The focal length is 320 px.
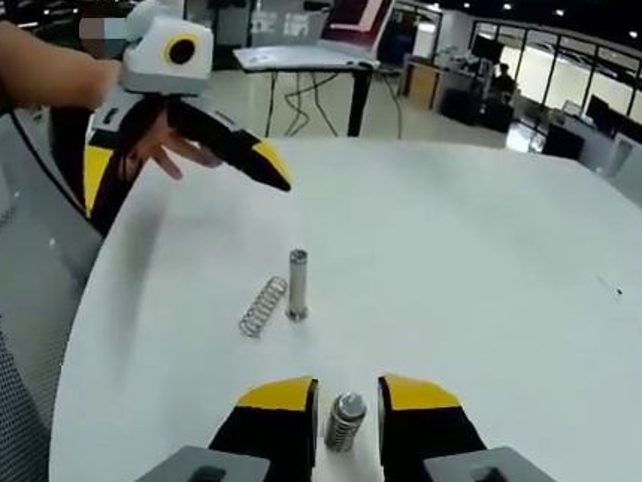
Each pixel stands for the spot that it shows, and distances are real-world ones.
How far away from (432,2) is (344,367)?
6479 millimetres

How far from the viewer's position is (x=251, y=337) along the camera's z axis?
21.4 cm

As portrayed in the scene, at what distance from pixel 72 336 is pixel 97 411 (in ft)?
0.250

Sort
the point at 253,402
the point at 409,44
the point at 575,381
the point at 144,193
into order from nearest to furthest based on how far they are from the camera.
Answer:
1. the point at 253,402
2. the point at 575,381
3. the point at 144,193
4. the point at 409,44

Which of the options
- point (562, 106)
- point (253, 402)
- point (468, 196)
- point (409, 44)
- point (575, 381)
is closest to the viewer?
point (253, 402)

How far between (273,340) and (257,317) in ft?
0.074

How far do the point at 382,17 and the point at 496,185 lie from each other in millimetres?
390

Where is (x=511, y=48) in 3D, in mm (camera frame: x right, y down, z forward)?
(3461, -3588, 4268)

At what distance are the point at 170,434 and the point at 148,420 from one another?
19mm

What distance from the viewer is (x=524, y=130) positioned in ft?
14.089

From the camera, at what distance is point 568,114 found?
3.410m

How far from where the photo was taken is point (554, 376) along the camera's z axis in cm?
18.7

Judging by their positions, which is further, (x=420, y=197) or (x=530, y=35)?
(x=530, y=35)

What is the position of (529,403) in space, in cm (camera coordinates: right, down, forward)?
(14.9, 11.8, 17.0)

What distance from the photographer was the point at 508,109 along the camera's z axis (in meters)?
4.179

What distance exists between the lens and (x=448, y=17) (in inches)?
176.32

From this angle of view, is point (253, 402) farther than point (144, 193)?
No

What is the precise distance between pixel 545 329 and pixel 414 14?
607.7 centimetres

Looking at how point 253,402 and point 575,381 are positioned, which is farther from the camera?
point 575,381

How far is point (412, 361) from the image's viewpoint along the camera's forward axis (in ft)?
0.674

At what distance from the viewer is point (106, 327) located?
20.2 cm

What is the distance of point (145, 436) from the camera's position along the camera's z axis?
141 millimetres

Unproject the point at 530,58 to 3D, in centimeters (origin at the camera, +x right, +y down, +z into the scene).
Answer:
(369.4, -328.5, 403.8)
